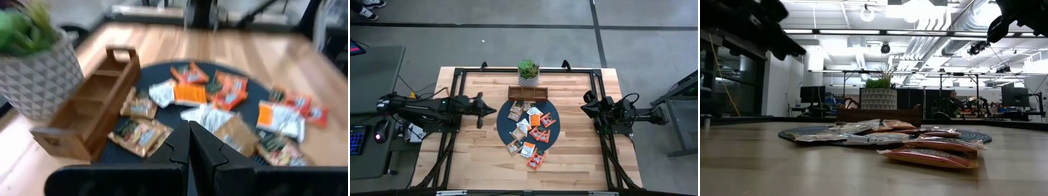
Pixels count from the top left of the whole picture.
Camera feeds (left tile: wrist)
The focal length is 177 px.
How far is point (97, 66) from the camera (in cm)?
36.9
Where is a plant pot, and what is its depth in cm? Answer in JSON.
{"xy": [37, 76], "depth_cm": 26.6}
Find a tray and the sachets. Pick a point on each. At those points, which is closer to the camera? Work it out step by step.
Tray: pixel (93, 106), depth ≈ 29.9 cm
Sachets: pixel (190, 94), depth ≈ 36.3 cm
Compare the depths: 29.9 < 36.3
Closer to the camera: tray
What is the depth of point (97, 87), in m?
0.341
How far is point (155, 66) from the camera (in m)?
0.447
